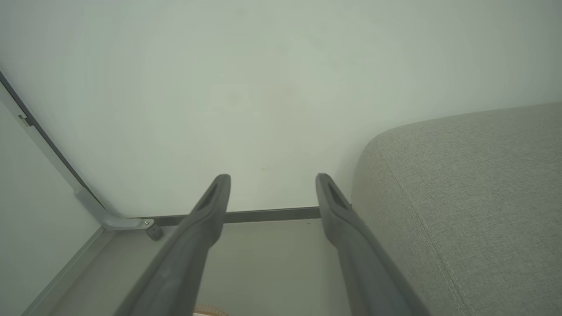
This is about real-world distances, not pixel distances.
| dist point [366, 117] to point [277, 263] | 436 mm |
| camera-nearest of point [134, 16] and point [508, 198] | point [508, 198] |
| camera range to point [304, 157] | 563 mm |
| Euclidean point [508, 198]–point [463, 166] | 63 mm |
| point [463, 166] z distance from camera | 265 mm |
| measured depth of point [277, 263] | 574 mm |
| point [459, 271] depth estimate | 186 mm |
